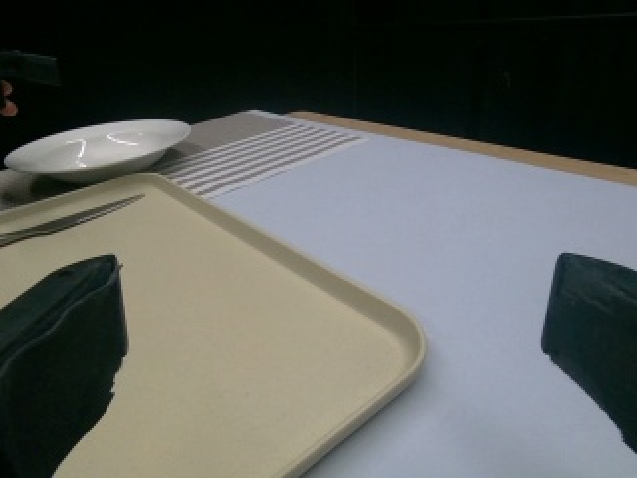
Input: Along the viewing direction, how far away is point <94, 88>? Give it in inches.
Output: 27.9 inches
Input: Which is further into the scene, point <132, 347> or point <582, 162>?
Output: point <582, 162>
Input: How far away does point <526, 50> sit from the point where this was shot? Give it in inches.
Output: 44.9 inches
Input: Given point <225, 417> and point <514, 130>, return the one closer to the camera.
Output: point <225, 417>
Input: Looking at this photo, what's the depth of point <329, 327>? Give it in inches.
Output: 9.3 inches
